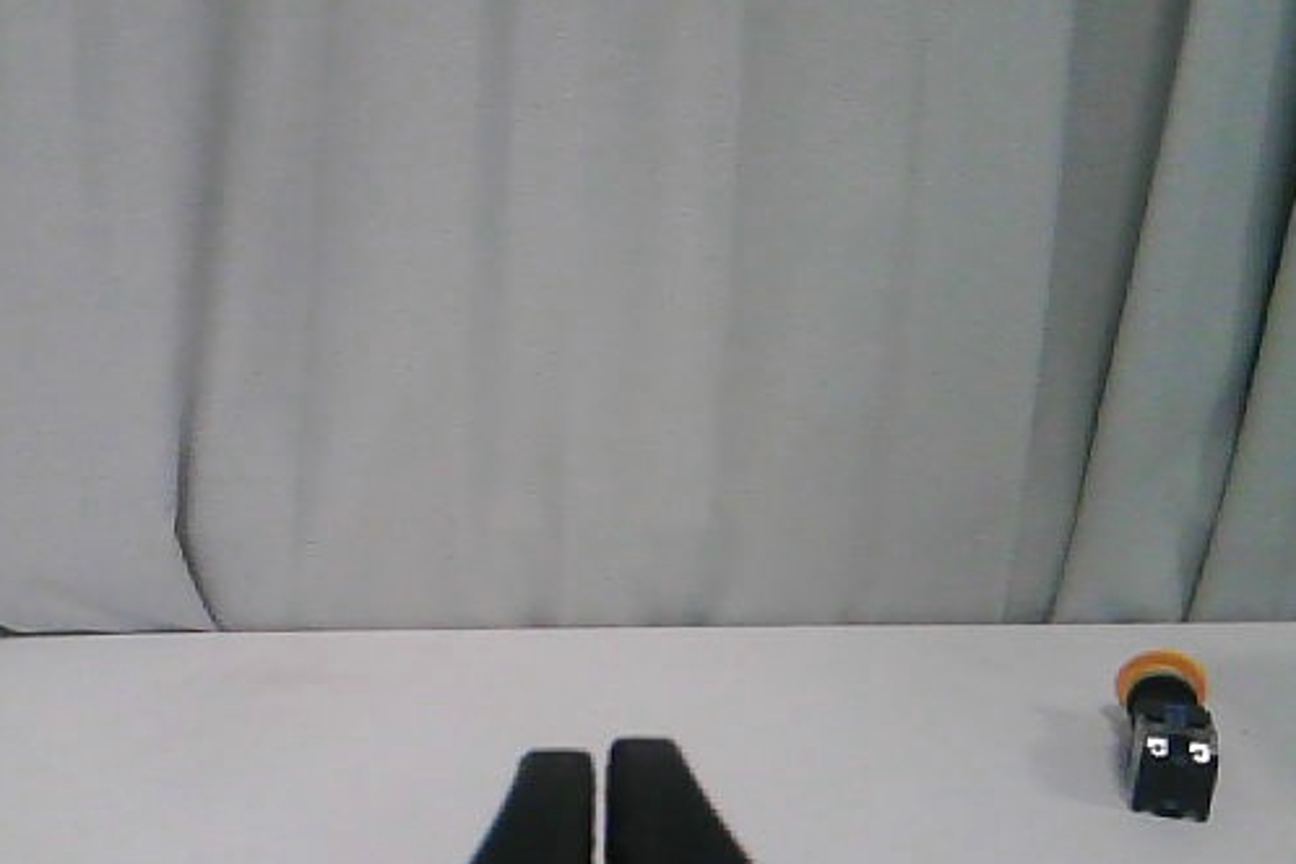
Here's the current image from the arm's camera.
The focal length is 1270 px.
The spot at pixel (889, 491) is 8.0 cm above the tabletop.
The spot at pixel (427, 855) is 0.0 cm above the tabletop.
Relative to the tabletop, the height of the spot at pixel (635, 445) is 10.6 cm.
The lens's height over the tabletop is 29.9 cm.
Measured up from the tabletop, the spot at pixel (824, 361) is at 15.1 cm.
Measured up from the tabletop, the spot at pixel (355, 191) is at 23.1 cm.
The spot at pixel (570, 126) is 26.1 cm above the tabletop.
